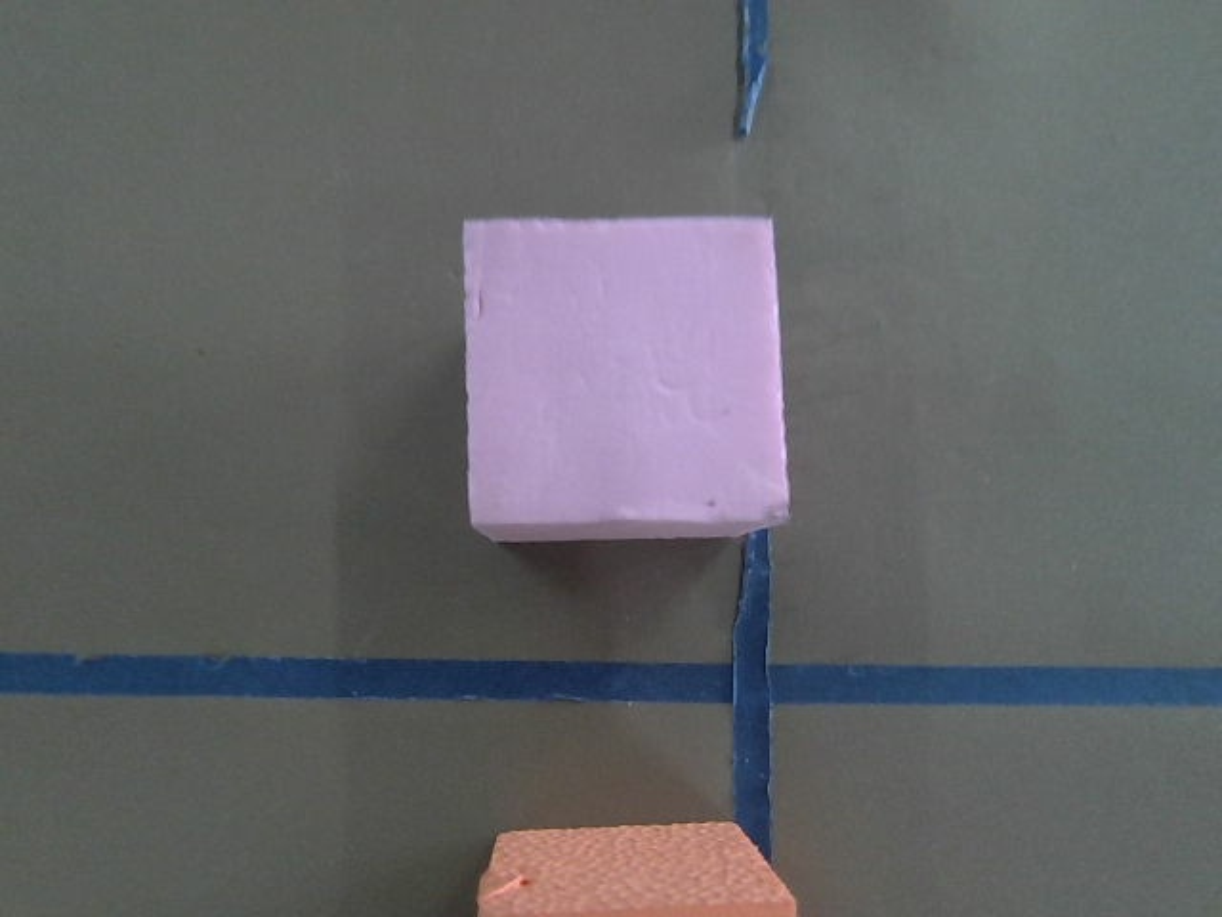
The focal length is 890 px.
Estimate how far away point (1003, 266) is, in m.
0.245
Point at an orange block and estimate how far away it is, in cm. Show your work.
Pixel: (638, 870)
Endpoints: (487, 870), (770, 870)
Apparent size = 770 - 487 = 283 px
Real size: about 5.9 cm
Depth = focal length * real size / apparent size = 890 * 5.9 / 283 = 18.6 cm
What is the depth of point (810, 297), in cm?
24.1
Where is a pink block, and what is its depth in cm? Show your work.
Pixel: (625, 419)
Endpoints: (468, 381), (779, 375)
Apparent size = sqrt((779 - 468)^2 + (381 - 375)^2) = 311 px
Real size: about 6.1 cm
Depth = focal length * real size / apparent size = 890 * 6.1 / 311 = 17.5 cm
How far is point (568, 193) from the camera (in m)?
0.240
